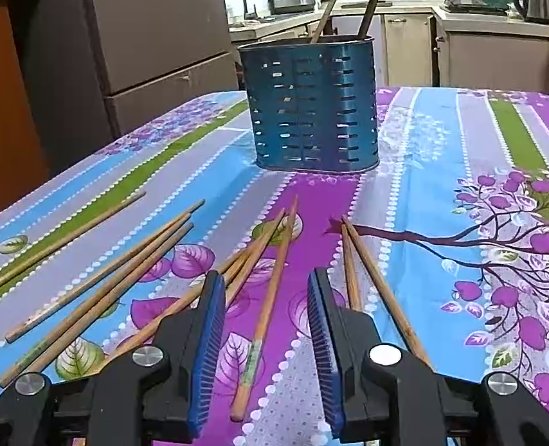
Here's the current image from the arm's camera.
the surface at <225, 87> vs the surface at <88, 94> depth delta = 36.7cm
sensor-to-surface at <355, 205> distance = 35.5cm
measured depth of the surface at <15, 98> = 82.3cm
depth to the surface at <449, 173> = 37.9cm
depth at the surface at <515, 349> = 18.8cm
range to the surface at <530, 339> = 19.0cm
